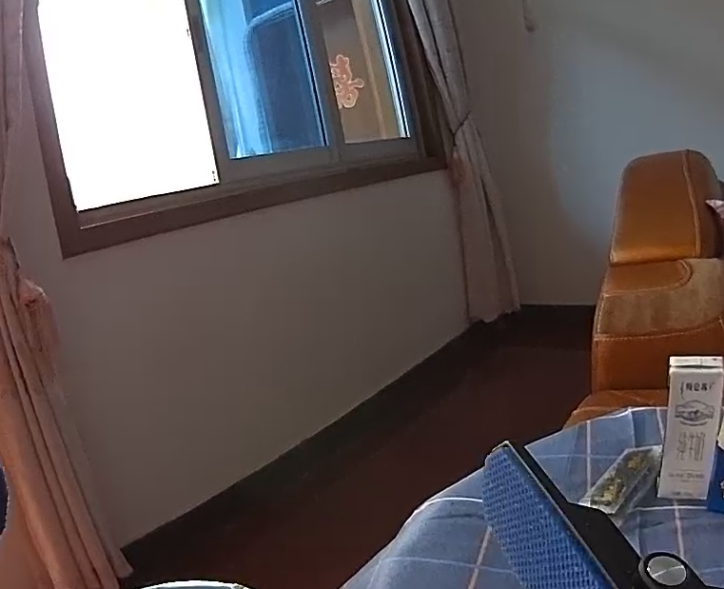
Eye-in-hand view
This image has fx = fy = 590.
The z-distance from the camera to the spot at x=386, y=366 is 2.265 m.
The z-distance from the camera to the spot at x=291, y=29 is 1.976 m.
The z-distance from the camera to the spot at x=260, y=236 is 1.716 m.
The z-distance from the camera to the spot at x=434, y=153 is 2.639 m.
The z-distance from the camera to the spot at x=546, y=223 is 2.776 m.
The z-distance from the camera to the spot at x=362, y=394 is 2.140 m.
